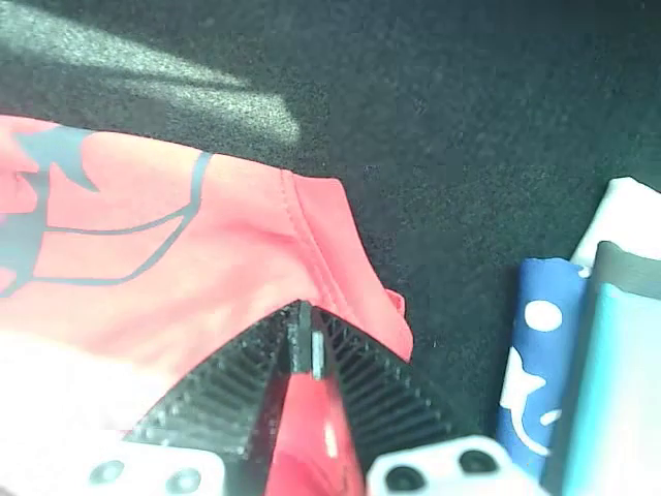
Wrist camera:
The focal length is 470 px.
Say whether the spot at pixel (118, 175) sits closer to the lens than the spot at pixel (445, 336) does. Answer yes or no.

yes

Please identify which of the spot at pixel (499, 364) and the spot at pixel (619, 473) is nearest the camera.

The spot at pixel (619, 473), it seems.

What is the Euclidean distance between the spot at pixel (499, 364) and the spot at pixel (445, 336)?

That's roughly 2.5 cm.

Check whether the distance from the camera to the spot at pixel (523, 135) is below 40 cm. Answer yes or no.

yes

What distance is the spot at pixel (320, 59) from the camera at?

The camera is 17.4 cm from the spot at pixel (320, 59).

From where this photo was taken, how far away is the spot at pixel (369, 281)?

Approximately 15.6 cm.

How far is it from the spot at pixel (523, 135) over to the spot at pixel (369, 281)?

About 8.4 cm apart.

